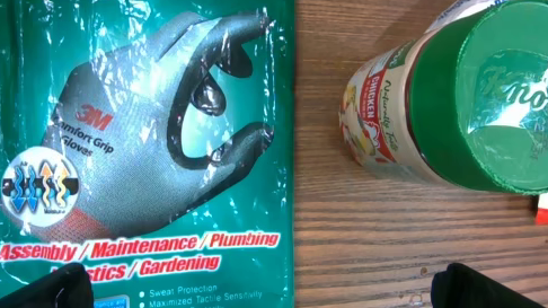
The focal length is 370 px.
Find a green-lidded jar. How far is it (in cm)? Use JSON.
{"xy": [498, 84], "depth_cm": 11.8}
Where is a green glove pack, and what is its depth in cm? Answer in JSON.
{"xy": [138, 38], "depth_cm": 15.5}
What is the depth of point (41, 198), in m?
0.145
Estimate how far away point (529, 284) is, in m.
0.225
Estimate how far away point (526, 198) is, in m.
0.224
